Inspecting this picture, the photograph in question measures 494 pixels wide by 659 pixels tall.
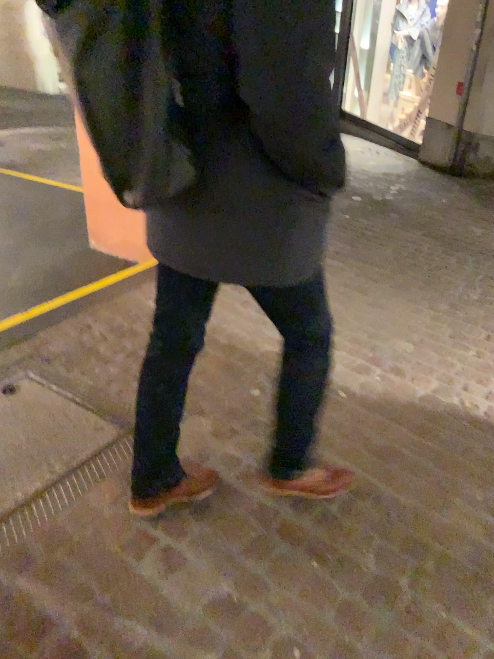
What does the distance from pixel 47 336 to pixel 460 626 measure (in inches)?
75.1

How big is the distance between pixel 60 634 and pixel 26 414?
0.89 m

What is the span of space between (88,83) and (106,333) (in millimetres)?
1671

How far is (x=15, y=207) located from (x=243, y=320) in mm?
2682

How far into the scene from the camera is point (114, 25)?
0.93m

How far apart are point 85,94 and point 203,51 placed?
0.71 feet

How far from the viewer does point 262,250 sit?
118 centimetres

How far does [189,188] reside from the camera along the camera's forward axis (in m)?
1.11

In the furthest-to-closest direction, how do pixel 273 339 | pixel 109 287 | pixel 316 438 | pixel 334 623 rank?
pixel 109 287, pixel 273 339, pixel 316 438, pixel 334 623

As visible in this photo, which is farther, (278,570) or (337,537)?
(337,537)

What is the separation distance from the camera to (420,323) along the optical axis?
2.92 metres

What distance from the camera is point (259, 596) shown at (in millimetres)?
1443

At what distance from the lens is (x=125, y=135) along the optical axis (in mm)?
1010

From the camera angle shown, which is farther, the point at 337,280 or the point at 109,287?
the point at 337,280

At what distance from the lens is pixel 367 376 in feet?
7.91

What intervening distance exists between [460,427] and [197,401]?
3.29 ft

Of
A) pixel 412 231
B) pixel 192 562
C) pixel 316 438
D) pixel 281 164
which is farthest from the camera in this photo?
pixel 412 231

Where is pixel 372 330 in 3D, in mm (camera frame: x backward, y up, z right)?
(-2791, -8, 615)

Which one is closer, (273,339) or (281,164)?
(281,164)

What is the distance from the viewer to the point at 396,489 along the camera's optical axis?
1.83 metres

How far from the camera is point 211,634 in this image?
134cm

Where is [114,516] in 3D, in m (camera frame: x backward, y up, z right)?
(-1.64, -0.54, -0.38)

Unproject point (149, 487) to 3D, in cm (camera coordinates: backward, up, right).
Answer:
(-160, -44, -27)
